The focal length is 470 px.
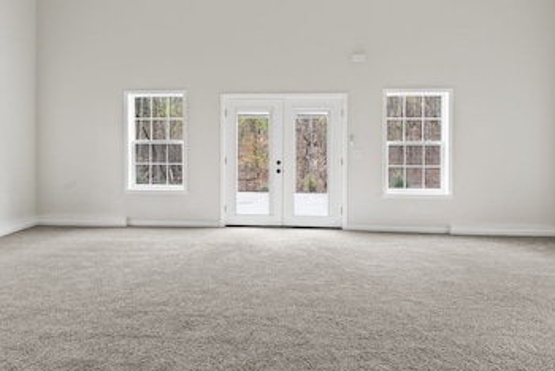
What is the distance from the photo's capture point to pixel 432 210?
250 inches

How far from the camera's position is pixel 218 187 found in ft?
21.5

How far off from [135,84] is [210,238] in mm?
2418

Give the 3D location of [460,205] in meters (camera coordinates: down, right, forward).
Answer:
(0.24, 2.39, 6.30)

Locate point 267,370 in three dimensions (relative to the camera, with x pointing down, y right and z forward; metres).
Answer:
(0.92, -0.05, 2.46)

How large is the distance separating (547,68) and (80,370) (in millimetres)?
6233

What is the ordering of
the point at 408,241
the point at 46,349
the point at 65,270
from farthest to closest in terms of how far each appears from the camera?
the point at 408,241
the point at 65,270
the point at 46,349

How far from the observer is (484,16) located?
19.8 ft

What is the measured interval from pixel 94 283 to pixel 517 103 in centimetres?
543

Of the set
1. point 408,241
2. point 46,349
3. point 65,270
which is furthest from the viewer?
point 408,241

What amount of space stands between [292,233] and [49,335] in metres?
3.68

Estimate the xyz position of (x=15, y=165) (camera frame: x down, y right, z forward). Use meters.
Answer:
(-0.27, -3.43, 6.10)

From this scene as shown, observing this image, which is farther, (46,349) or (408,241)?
(408,241)

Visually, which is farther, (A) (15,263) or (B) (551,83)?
(B) (551,83)

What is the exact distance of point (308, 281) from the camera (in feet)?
13.4

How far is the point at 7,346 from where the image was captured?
269 cm

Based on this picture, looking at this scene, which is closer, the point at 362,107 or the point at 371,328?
the point at 371,328

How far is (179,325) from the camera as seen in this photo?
3.03m

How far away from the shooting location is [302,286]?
393cm

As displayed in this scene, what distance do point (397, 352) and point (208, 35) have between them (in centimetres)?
496

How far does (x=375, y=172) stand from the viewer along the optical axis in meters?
6.38

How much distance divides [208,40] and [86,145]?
224 cm

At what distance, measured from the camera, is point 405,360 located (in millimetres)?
2597
